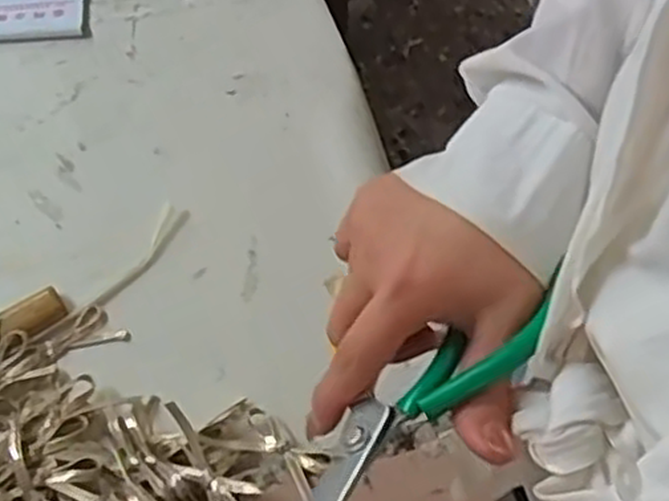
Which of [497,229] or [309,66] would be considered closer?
[497,229]

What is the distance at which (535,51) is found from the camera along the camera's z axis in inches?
13.84

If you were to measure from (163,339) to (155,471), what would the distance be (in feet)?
0.35

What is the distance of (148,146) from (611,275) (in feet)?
1.54

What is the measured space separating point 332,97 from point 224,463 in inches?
12.83

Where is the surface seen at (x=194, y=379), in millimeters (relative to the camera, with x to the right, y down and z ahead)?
(-99, 90, 587)

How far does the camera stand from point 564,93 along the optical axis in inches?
13.45

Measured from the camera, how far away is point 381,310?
33.7 centimetres

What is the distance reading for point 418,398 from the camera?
1.114ft

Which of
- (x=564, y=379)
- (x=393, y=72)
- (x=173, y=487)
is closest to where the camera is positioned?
(x=564, y=379)

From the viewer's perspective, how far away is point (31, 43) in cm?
72.8

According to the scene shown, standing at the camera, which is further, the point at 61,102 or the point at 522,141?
the point at 61,102

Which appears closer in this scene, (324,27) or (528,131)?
(528,131)

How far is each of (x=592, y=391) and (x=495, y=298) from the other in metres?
0.05

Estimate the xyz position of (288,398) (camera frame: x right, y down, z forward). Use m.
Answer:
(-0.032, 0.101, 0.582)

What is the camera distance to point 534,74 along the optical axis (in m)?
0.35

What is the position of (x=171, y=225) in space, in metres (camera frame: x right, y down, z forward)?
(-0.128, -0.020, 0.650)

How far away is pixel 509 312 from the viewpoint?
33.8 centimetres

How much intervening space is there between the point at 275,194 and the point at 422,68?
108.5cm

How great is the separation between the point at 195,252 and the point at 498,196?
346 mm

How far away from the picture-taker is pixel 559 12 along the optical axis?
357 millimetres

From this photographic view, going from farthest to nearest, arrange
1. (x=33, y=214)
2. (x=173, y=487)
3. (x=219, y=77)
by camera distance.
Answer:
(x=219, y=77) > (x=33, y=214) > (x=173, y=487)

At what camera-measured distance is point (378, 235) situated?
13.89 inches
